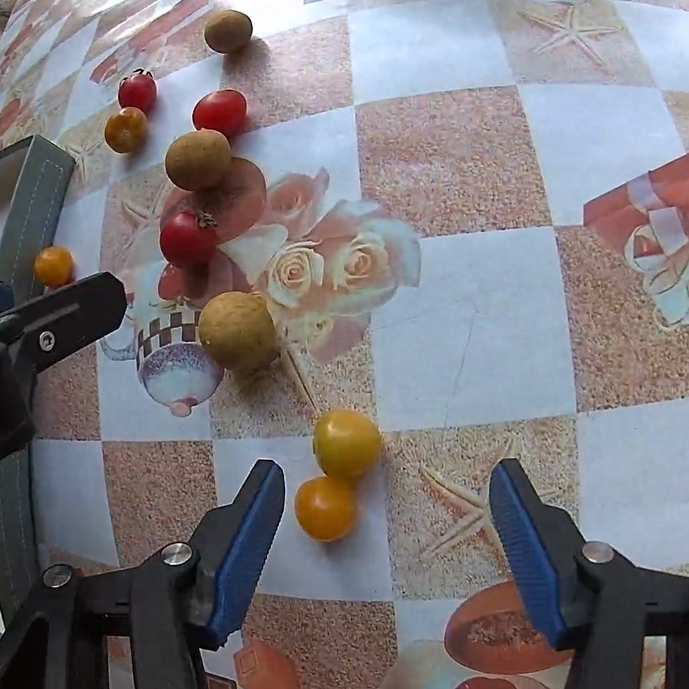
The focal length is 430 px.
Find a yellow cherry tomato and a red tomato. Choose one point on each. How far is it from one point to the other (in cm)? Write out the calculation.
Yellow cherry tomato: pixel (347, 439), depth ≈ 12.7 cm
Red tomato: pixel (222, 111), depth ≈ 14.5 cm
Difference across the image ≈ 13.6 cm
Depth difference = 14.5 - 12.7 = 1.8 cm
Distance = √(difference across the image² + depth difference²) = √(13.6² + 1.8²) = 13.7 cm
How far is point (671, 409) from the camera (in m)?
0.123
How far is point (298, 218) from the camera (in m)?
0.152
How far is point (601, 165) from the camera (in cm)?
13.2
